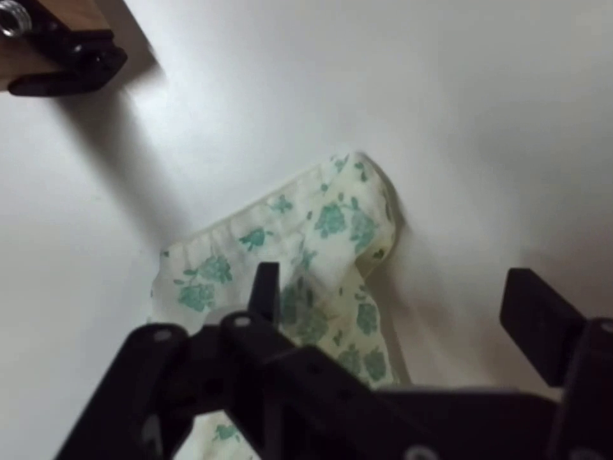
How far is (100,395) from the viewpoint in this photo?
9.1 centimetres

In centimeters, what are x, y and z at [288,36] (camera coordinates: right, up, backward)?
(-0.7, 7.9, -19.1)

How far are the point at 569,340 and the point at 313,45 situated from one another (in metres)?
0.141

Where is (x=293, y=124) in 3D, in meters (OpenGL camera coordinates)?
(-0.006, 0.044, -0.198)

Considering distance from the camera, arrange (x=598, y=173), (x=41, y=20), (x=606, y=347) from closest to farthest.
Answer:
(x=606, y=347) < (x=41, y=20) < (x=598, y=173)

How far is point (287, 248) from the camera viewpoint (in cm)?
20.5

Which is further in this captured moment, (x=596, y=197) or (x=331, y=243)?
(x=596, y=197)

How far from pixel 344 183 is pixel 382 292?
5.9cm

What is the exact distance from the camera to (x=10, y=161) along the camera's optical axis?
8.20 inches

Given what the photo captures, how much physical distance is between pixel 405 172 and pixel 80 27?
0.136 m

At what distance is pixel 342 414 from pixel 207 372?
4.5cm

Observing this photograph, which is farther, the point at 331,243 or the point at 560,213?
the point at 560,213

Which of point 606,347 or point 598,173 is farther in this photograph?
point 598,173

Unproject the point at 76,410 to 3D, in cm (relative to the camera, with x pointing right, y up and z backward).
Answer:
(-11.5, -9.0, -23.5)

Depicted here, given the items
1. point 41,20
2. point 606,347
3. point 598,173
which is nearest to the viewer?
point 606,347

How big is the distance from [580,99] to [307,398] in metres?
0.173

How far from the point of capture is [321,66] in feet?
0.633

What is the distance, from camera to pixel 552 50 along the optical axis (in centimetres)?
18.6

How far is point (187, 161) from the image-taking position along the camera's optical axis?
20.4 centimetres

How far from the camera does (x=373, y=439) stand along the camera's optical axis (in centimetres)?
7.2

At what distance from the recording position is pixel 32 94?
0.170m

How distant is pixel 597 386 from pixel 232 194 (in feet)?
0.504

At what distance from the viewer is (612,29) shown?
0.183m
